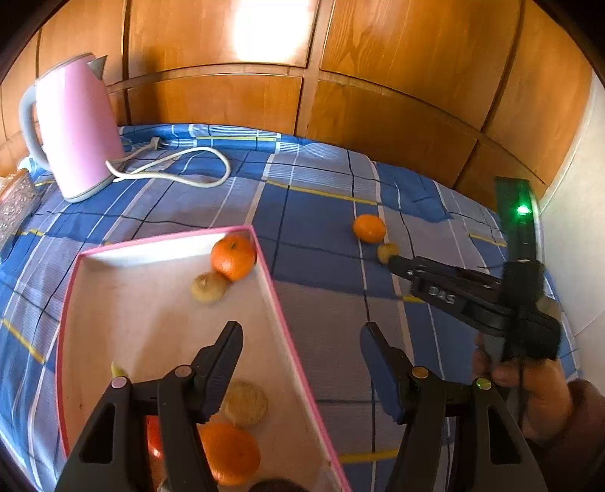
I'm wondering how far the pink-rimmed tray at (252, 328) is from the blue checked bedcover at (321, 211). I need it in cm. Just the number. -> 17.8
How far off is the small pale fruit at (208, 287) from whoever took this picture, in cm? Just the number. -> 17.4
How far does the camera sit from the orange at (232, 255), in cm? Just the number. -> 18.5
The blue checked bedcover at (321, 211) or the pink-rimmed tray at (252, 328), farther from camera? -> blue checked bedcover
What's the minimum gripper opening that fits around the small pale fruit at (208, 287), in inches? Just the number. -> 1.0
